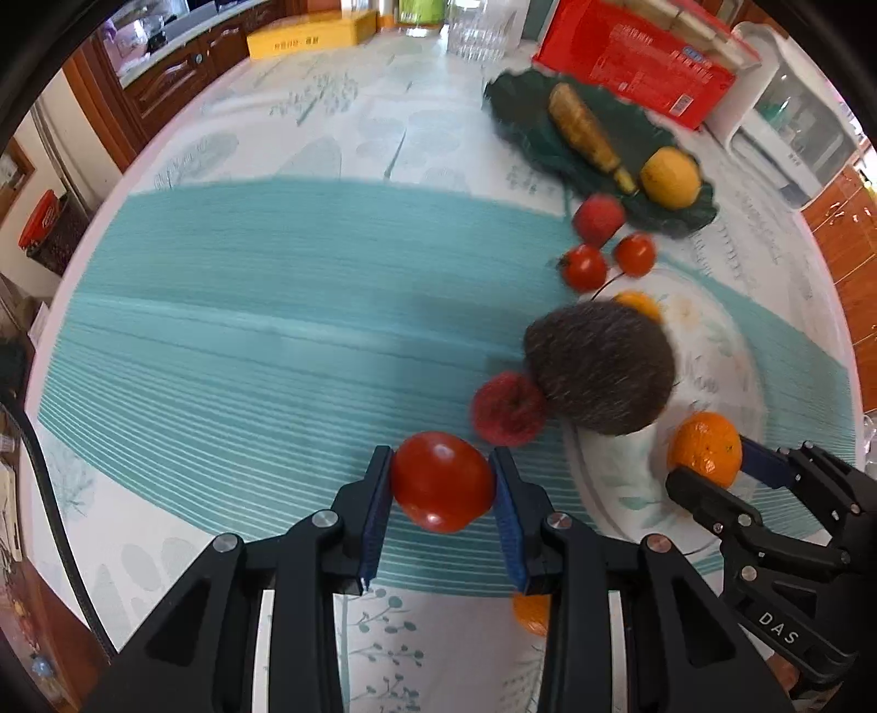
In camera coordinates, the red tomato at x=438, y=487 has a depth of 98 millimetres.
A grasp on the red tomato at x=438, y=487 requires a jaw opening of about 31 millimetres.
